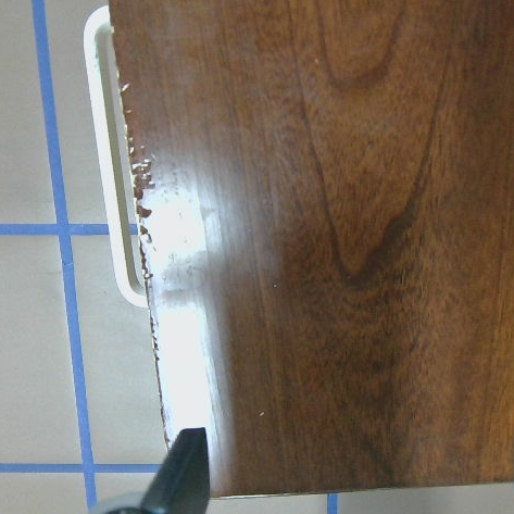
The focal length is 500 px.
> Report the horizontal and vertical correction that brings the gripper in line with the white handle. Roughly is fine. Don't use digits.
left: thirteen centimetres; up: sixteen centimetres
> Would the white handle remain out ahead of the end effector after it moves 21 centimetres forward?
nope
